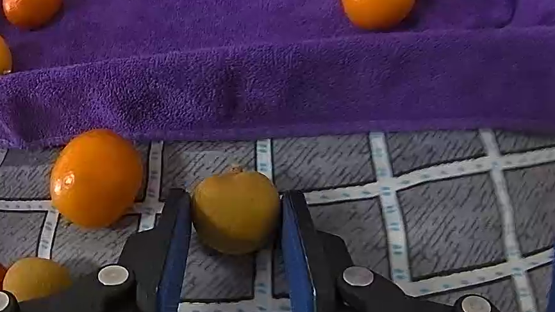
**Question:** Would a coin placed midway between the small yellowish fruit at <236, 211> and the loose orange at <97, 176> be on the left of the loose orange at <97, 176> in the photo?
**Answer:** no

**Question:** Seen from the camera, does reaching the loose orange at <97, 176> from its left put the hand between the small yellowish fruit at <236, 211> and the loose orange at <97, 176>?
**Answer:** no

